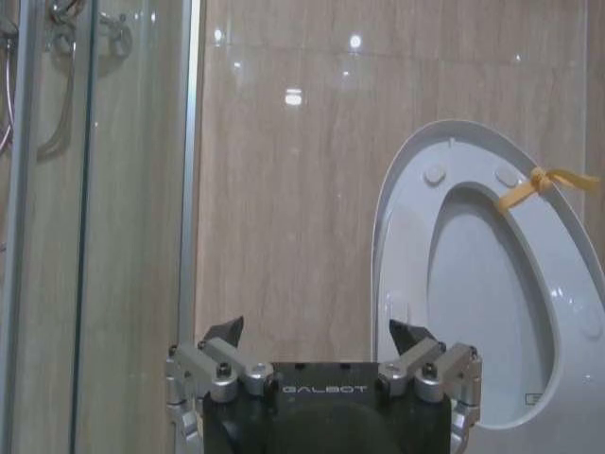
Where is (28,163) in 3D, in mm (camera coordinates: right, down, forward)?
(-312, -57, 350)

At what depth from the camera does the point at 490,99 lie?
2.775ft

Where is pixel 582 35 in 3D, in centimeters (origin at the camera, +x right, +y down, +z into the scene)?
(79.3, -41.0, 85.3)

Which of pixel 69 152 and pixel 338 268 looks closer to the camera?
pixel 69 152

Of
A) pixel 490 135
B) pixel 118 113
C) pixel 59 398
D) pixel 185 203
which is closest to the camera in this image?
pixel 59 398

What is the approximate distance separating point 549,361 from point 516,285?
104 millimetres

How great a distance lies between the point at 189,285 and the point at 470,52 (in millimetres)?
897

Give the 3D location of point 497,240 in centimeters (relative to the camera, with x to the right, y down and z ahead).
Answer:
(36.5, 1.5, 56.5)

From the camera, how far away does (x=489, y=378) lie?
1.703 feet

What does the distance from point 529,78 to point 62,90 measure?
3.512 ft

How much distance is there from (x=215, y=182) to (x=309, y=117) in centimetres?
28.4

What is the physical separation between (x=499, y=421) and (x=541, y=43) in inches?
31.91

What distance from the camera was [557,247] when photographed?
51.0 centimetres

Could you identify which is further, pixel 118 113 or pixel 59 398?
pixel 118 113

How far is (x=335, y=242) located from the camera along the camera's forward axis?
801 millimetres

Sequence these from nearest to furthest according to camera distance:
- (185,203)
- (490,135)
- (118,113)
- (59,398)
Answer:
(59,398), (118,113), (490,135), (185,203)

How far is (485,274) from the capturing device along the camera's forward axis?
21.91 inches

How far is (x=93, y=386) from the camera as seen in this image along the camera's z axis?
464 mm

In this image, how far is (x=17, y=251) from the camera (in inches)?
13.15

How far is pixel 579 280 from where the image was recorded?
1.600 feet

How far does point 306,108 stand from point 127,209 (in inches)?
19.19

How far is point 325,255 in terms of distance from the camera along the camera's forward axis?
0.80 m
